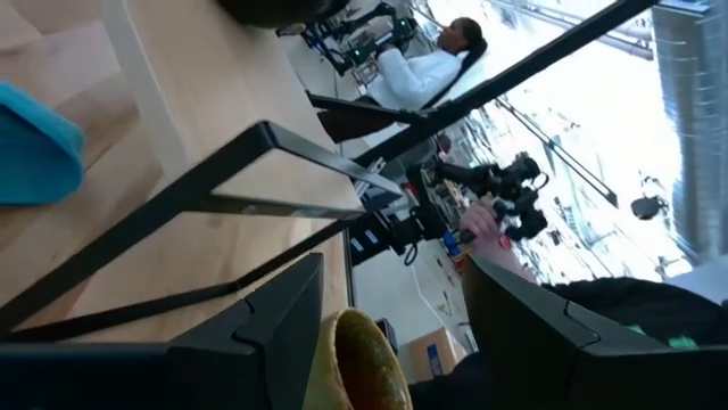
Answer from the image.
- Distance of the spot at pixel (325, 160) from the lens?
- 15.7 cm or so.
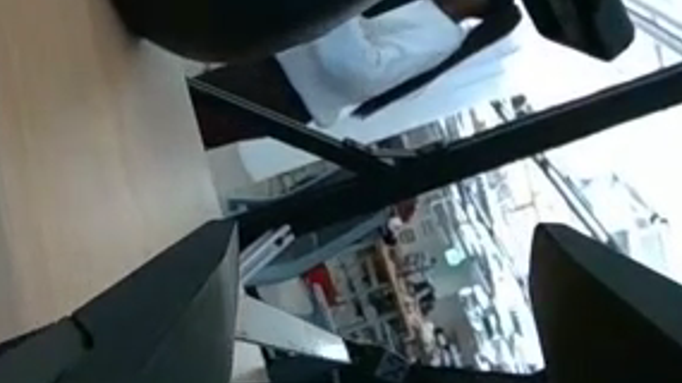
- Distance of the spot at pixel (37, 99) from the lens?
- 17.6 cm or so.
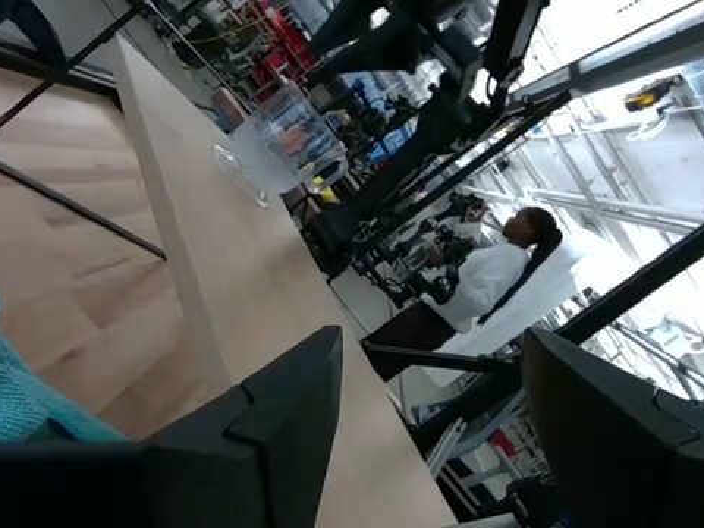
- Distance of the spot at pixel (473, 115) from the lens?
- 41.8 cm or so.
